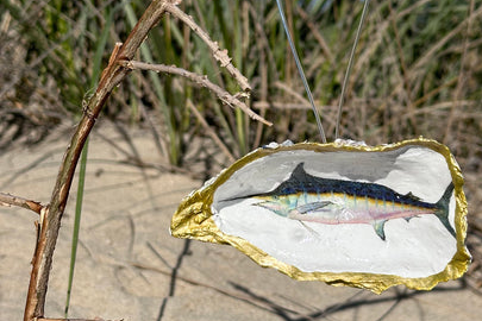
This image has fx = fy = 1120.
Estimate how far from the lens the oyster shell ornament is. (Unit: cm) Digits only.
35
